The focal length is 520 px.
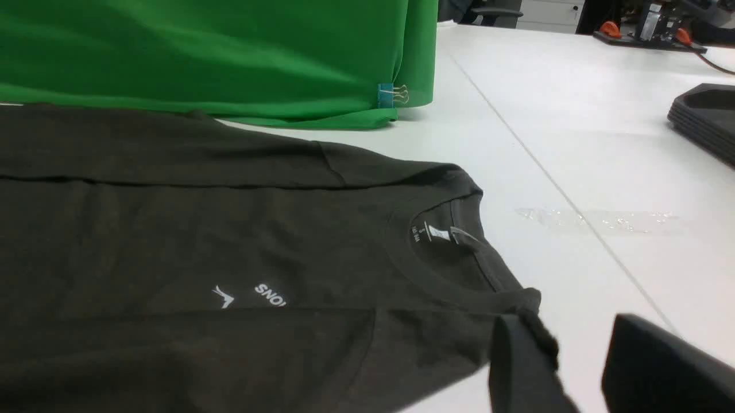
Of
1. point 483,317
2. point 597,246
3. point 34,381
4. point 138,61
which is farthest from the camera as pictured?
point 138,61

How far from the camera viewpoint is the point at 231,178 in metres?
0.481

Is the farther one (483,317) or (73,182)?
(73,182)

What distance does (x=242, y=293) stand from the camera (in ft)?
1.151

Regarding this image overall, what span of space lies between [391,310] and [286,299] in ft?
0.234

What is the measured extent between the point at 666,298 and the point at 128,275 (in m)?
0.390

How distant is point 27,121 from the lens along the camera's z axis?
1.753ft

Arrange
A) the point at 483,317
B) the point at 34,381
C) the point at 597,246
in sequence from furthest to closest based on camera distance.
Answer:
the point at 597,246 > the point at 483,317 > the point at 34,381

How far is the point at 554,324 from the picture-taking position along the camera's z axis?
0.359 metres

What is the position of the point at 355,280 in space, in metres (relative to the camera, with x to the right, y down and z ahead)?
(-0.009, 0.049, 0.376)

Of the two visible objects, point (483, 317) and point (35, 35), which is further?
point (35, 35)

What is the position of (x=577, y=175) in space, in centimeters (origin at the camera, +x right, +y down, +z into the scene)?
(22.6, -4.1, 56.1)

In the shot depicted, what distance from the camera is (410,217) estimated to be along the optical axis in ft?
1.488

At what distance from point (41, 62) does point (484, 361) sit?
0.546 metres

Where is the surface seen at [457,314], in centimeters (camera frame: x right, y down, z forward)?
(5.9, 6.7, 34.5)

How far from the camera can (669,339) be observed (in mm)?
105

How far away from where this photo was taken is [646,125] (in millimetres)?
713

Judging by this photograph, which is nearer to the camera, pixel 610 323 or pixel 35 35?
pixel 610 323

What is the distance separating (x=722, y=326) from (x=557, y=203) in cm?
17.2

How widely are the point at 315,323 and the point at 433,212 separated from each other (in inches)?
7.02

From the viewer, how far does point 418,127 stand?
63.5 centimetres

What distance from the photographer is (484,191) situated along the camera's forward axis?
1.678ft

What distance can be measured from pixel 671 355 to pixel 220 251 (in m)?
0.333
